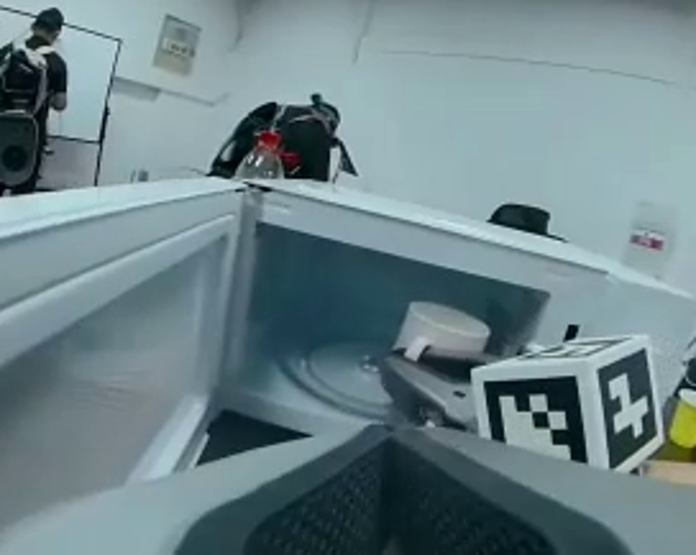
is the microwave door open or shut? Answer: open
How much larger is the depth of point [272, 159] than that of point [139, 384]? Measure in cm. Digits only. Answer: 40.5
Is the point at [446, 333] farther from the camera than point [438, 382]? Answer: Yes.
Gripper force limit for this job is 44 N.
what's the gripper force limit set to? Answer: The gripper force limit is 44 N.
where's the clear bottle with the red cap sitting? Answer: on top of the microwave
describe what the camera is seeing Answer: A gripper faces a white microwave with a pale round object inside, a black-and-white marker cube nearby, and a person by a whiteboard in the background.
